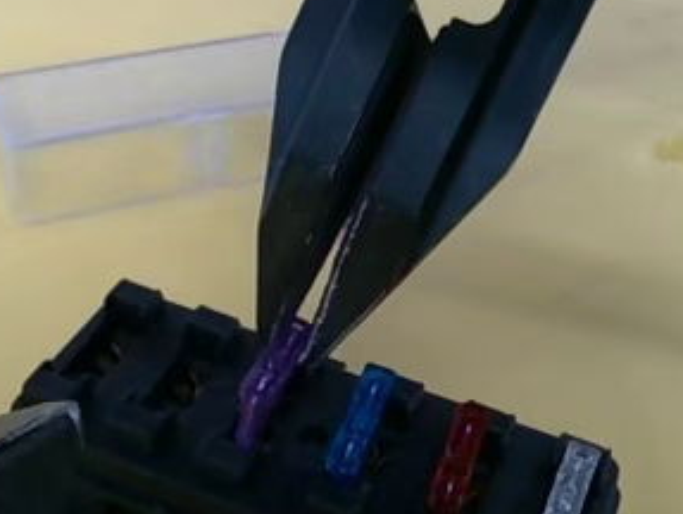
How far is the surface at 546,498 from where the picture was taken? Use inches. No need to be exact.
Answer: About 5 inches.
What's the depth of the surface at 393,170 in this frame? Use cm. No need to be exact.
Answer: About 13 centimetres from the camera.
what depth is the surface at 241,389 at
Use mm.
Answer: Depth: 134 millimetres.
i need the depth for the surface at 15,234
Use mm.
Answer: 215 millimetres.
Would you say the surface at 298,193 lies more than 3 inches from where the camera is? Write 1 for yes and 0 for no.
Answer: 1
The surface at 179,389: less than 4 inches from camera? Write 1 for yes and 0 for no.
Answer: 0
